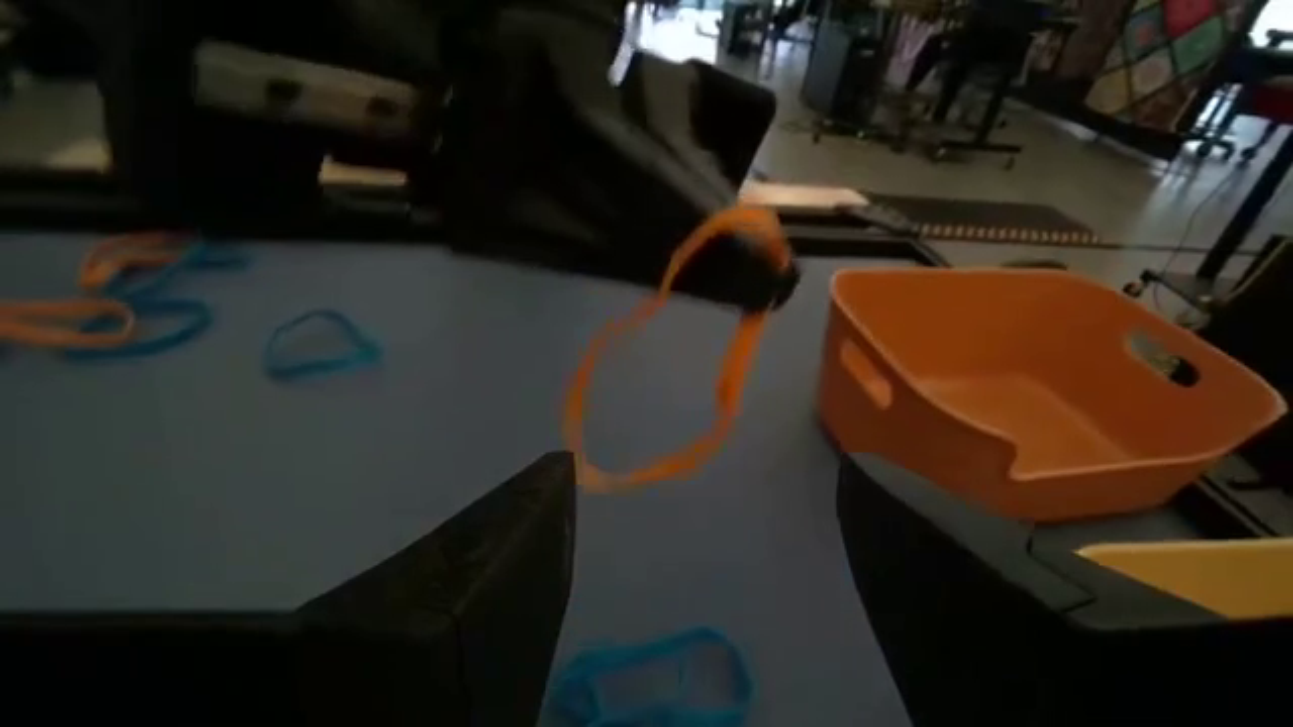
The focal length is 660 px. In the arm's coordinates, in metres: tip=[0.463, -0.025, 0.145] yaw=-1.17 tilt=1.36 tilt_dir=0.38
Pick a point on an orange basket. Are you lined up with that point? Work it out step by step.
Orange basket: at (1013, 382)
Going straight down, the gripper lands: below the picture
Gap right in the picture ~ 0.247 m
Gap up in the picture ~ 0.276 m
Picture right, in the arm's axes = (cos(yaw), sin(yaw)) = (cos(-1.17), sin(-1.17)) = (0.390, -0.921)
Picture up, in the arm's axes = (-sin(yaw), cos(yaw)) = (0.921, 0.390)
Move = gap right * picture right + gap up * picture up = 0.247 * (0.390, -0.921) + 0.276 * (0.921, 0.390) = (0.351, -0.120) m
New position = tip + move = (0.463, -0.025) + (0.351, -0.120) = (0.814, -0.145) m
Length of the move = sqrt(0.351**2 + (-0.120)**2) = 0.371 m
Lined up (within 0.02 m)? 0.371 >= 0.02, so no
